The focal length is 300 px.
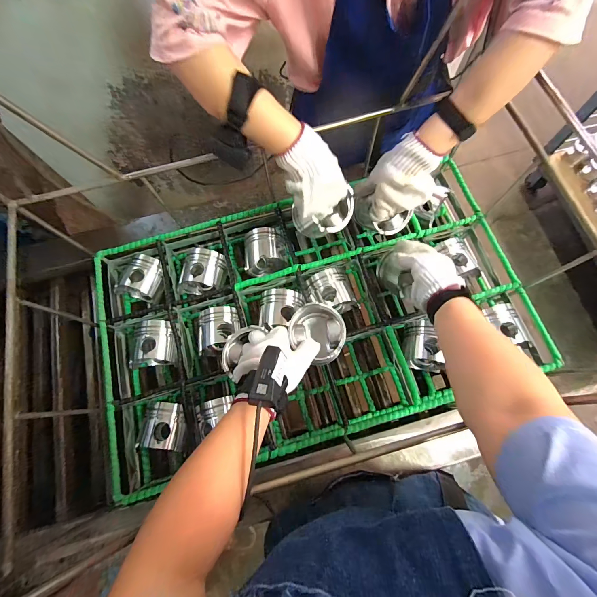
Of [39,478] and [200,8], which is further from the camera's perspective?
[39,478]

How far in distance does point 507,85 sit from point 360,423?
591 millimetres

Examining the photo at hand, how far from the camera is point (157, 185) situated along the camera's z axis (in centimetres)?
122.2

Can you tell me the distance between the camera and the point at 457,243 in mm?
620

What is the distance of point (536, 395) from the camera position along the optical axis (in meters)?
0.303

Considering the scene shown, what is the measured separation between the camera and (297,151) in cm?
41.4

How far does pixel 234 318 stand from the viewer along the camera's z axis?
60.0cm

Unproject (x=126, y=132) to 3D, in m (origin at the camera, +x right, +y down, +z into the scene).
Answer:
(-0.571, -0.550, 0.999)

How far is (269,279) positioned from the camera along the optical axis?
0.601m

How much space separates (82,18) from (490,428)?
1.145 meters

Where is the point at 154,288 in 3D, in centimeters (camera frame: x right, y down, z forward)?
(-30.5, -2.2, 63.8)

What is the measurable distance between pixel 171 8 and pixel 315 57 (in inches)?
8.59

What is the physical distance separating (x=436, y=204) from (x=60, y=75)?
1255 millimetres

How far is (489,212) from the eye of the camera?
1647 millimetres

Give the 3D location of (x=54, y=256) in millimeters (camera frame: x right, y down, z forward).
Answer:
(-653, -112, 804)

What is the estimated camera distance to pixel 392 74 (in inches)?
18.17

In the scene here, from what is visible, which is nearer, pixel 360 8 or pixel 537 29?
pixel 537 29

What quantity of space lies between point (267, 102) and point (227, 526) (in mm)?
494

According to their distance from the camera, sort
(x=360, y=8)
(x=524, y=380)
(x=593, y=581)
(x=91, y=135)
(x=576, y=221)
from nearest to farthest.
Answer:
1. (x=593, y=581)
2. (x=524, y=380)
3. (x=360, y=8)
4. (x=91, y=135)
5. (x=576, y=221)

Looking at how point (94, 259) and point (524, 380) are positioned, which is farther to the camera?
point (94, 259)

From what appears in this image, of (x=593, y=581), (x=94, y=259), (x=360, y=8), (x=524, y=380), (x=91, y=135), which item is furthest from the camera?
(x=91, y=135)

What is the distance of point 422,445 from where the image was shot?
0.563 m

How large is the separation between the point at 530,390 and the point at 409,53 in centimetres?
47.0
